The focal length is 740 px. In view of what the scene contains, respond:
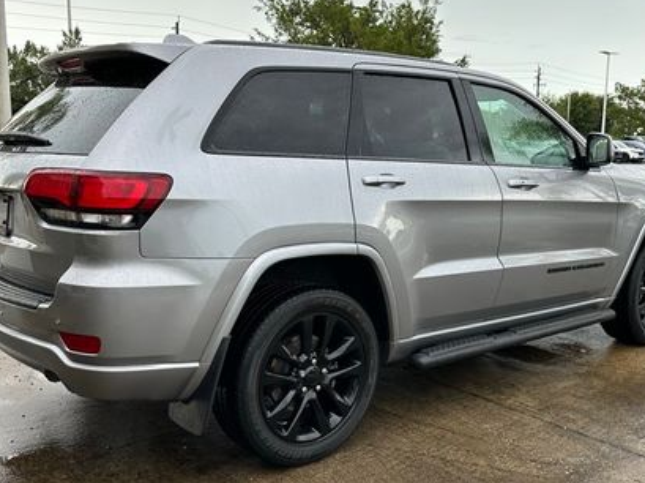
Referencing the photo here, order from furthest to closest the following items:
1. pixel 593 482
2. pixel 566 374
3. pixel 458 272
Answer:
pixel 566 374 > pixel 458 272 > pixel 593 482

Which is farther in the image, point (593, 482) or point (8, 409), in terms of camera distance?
point (8, 409)

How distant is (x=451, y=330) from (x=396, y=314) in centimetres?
47

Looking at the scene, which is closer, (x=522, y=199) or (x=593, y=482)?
(x=593, y=482)

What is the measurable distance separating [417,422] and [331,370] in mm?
763

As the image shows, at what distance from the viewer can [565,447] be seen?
3.61 metres

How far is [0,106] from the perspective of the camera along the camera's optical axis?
9243 millimetres

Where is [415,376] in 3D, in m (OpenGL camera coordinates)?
(0.60, -0.87, -4.74)

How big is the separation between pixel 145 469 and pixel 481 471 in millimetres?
1547

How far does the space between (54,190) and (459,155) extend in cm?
209

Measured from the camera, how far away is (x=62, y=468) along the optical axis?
3.39 m

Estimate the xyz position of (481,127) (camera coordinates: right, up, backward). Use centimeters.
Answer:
(89, 64, -412)

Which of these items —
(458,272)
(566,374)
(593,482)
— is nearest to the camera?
(593,482)

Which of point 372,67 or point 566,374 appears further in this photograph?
point 566,374

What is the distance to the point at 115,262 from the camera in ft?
9.11

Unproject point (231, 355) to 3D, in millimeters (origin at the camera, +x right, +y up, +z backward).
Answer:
(-398, -499, -3211)

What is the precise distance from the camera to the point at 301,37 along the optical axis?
23033 millimetres

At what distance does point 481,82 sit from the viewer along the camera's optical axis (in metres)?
4.24

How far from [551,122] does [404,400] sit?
6.40 feet

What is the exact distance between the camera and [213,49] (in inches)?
126

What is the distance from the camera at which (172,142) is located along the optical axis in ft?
9.60

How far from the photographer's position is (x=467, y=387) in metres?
4.51

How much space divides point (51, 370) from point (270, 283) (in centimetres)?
98
